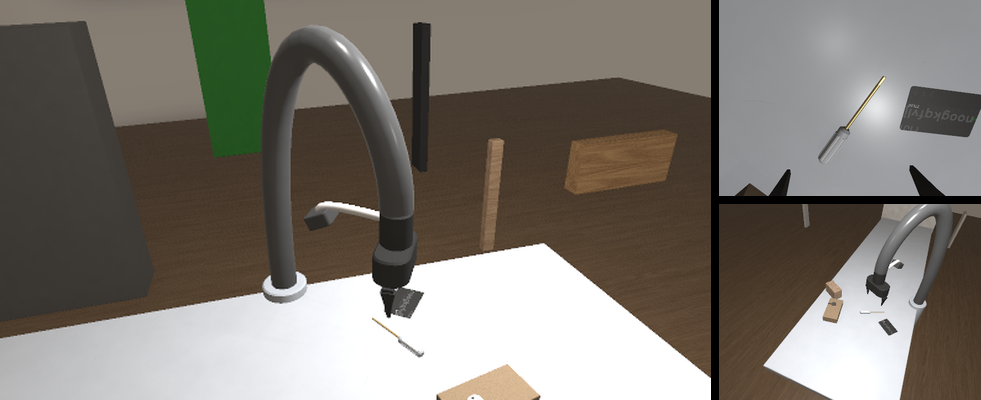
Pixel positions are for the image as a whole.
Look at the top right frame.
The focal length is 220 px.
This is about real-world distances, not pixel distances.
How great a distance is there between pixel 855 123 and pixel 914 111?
0.068m

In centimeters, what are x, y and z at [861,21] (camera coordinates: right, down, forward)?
(1.1, -7.4, 21.6)

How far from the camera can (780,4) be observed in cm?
20.5

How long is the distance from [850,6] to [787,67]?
0.085 metres

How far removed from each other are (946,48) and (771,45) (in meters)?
0.177

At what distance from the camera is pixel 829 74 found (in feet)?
0.757

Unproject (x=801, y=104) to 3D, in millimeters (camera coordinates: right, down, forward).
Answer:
(-54, 8, 240)

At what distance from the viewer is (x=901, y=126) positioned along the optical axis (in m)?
0.258

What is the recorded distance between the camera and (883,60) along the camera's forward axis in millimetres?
231

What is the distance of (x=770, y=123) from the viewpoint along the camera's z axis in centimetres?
24.4

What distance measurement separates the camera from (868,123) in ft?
0.834

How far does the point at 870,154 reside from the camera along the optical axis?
0.882 ft

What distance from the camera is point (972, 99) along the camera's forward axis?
0.830ft

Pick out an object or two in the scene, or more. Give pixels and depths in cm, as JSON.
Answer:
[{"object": "screwdriver", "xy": [843, 132], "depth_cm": 23.9}, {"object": "card", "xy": [941, 111], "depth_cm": 25.5}]
